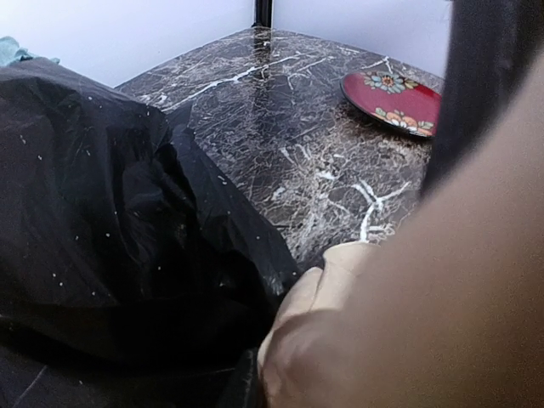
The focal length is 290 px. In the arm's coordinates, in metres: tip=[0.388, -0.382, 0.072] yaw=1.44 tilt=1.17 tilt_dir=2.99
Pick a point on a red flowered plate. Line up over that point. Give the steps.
Red flowered plate: pixel (395, 99)
Spot straight below the gripper: (267, 382)
Gap right in the picture ≈ 0.167 m
Gap up in the picture ≈ 0.297 m
Picture right, in the arm's axes = (cos(yaw), sin(yaw)) = (cos(1.44), sin(1.44)) = (0.130, 0.991)
Picture up, in the arm's axes = (-sin(yaw), cos(yaw)) = (-0.991, 0.130)
Move = gap right · picture right + gap up · picture up = 0.167 · (0.130, 0.991) + 0.297 · (-0.991, 0.130) = (-0.273, 0.204) m
Target = tip + move = (0.388, -0.382) + (-0.273, 0.204) = (0.115, -0.178) m
Length of the move = √((-0.273)² + 0.204²) = 0.341 m
Lined up to begin with (within 0.02 m)? 0.341 ≥ 0.02, so no
